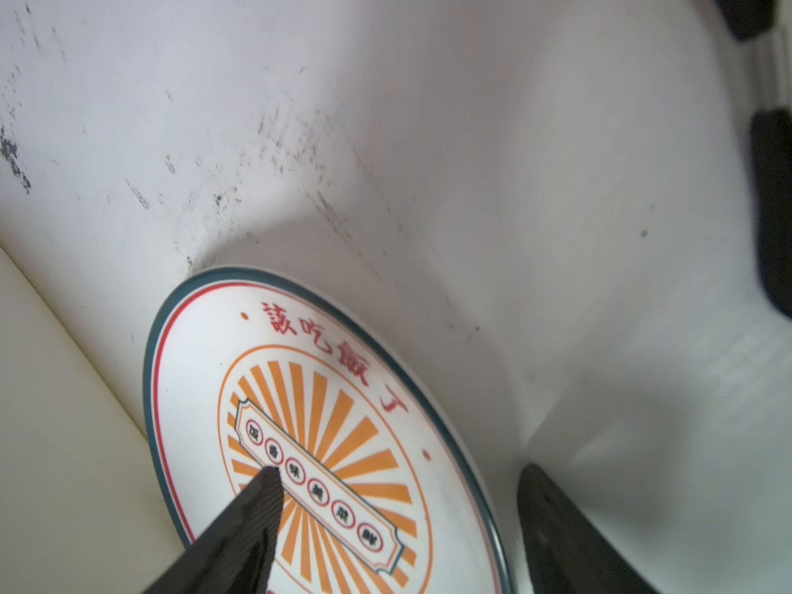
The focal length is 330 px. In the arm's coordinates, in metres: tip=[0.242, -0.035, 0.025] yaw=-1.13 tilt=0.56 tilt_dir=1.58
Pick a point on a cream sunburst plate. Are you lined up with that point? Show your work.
Cream sunburst plate: at (272, 384)
Spot straight below the gripper: (419, 460)
Offset right in the picture ≈ -0.063 m
Offset up in the picture ≈ 0.009 m
Picture right, in the arm's axes = (cos(yaw), sin(yaw)) = (cos(-1.13), sin(-1.13)) = (0.427, -0.904)
Picture up, in the arm's axes = (-sin(yaw), cos(yaw)) = (0.904, 0.427)
Move = offset right × picture right + offset up × picture up = -0.063 × (0.427, -0.904) + 0.009 × (0.904, 0.427) = (-0.019, 0.061) m
Target = tip + move = (0.242, -0.035) + (-0.019, 0.061) = (0.223, 0.026) m
Length of the move = √((-0.019)² + 0.061²) = 0.064 m
Lined up (within 0.02 m)? 0.064 ≥ 0.02, so no
